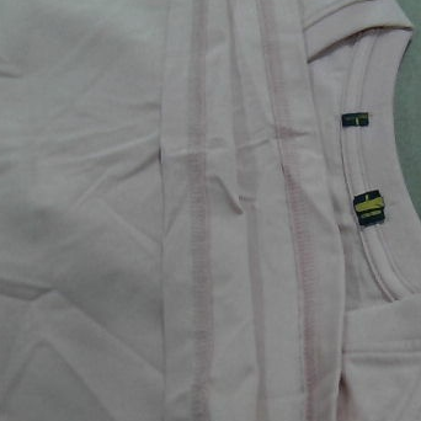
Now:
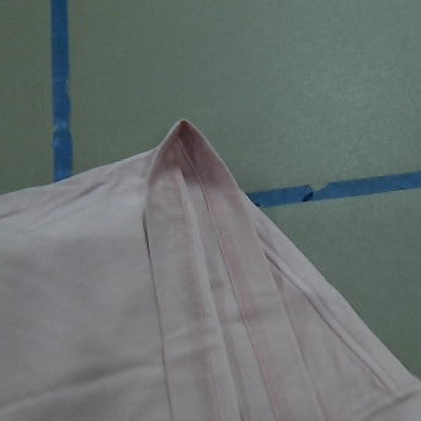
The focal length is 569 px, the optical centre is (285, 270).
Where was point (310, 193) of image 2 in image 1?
out of view
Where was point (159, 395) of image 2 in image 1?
[148, 142]
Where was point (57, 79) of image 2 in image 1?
out of view
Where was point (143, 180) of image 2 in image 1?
out of view
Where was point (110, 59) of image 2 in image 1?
out of view
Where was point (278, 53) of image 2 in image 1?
out of view
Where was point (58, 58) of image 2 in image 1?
out of view
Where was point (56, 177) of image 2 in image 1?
out of view
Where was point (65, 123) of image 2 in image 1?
out of view
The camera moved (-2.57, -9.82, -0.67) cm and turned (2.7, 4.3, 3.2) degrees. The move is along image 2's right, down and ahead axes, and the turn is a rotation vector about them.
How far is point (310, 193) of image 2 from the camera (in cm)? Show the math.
In image 1: out of view, so can't triangulate
Depth ≈ 30.0 cm
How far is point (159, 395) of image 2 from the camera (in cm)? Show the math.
In image 1: (148, 142)
Lens distortion: small
Corrected for the turn = (148, 142) rotated by (-2.7, -4.3, -3.2) degrees = (97, 177)
Parallax in y = 177 - 395 = -218 px
Pixels from centre = 177 - 270 = -93 px
Depth = (focal length × move down - pixels from centre × move ahead) / parallax = (569 × (-9.82) - (-93) × (-0.67)) / (-218) = (-5587.58 - 62.31) / (-218) = -5649.89 / (-218) = 25.9 cm
